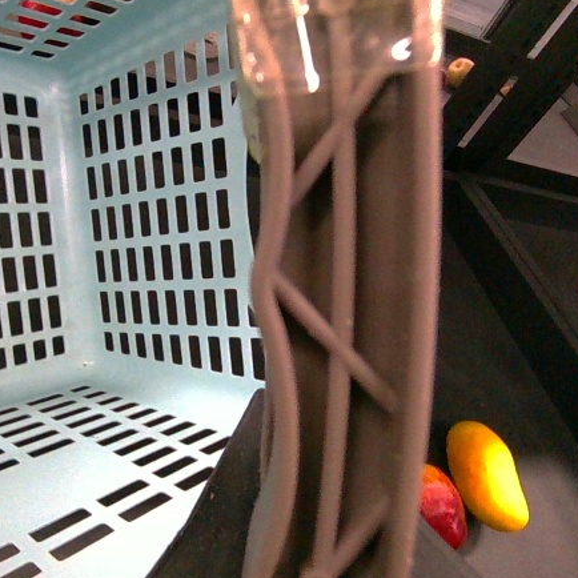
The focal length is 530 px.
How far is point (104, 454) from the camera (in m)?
0.253
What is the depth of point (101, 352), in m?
0.351
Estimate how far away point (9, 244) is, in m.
0.320
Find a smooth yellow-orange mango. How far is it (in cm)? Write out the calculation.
Pixel: (481, 465)
Edge pixels: (468, 422), (502, 530)
Apparent size = √((502 − 468)² + (530 − 422)²) = 113 px
Real size ≈ 12.1 cm
Depth = focal length × real size ÷ apparent size = 530 × 12.1 ÷ 113 = 56.8 cm
